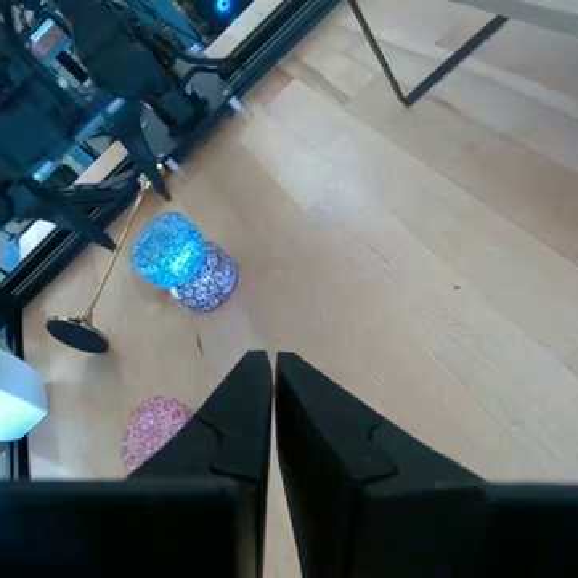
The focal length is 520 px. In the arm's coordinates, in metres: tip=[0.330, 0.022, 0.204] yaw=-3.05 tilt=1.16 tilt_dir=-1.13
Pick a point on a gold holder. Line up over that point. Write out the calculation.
Gold holder: pixel (74, 329)
Going straight down, the gripper lands at: (537, 557)
Gap right in the picture: about -0.332 m
Gap up in the picture: about 0.235 m
Picture right, in the arm's axes = (cos(yaw), sin(yaw)) = (cos(-3.05), sin(-3.05)) = (-0.996, -0.091)
Picture up, in the arm's axes = (-sin(yaw), cos(yaw)) = (0.091, -0.996)
Move = gap right * picture right + gap up * picture up = -0.332 * (-0.996, -0.091) + 0.235 * (0.091, -0.996) = (0.352, -0.204) m
Target = tip + move = (0.330, 0.022) + (0.352, -0.204) = (0.682, -0.182) m
Distance to move = sqrt(0.352^2 + (-0.204)^2) = 0.407 m
Lined up before moving (within 0.02 m)? 0.407 >= 0.02, so no
